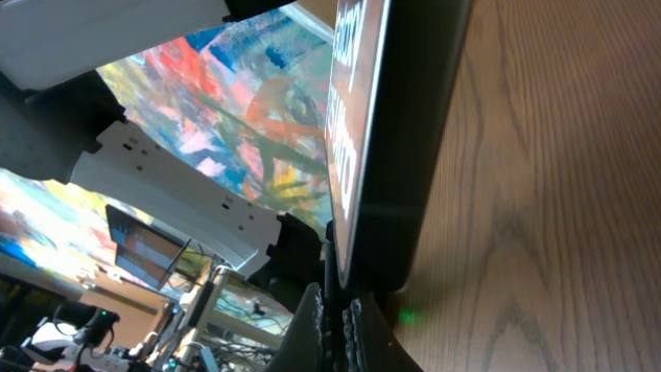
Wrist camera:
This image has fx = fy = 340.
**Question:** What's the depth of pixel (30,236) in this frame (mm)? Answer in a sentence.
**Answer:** The depth is 3206 mm.

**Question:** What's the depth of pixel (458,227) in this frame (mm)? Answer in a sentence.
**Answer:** The depth is 382 mm.

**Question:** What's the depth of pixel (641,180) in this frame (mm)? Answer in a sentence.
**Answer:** The depth is 242 mm.

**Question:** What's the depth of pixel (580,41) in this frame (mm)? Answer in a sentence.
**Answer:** The depth is 360 mm.

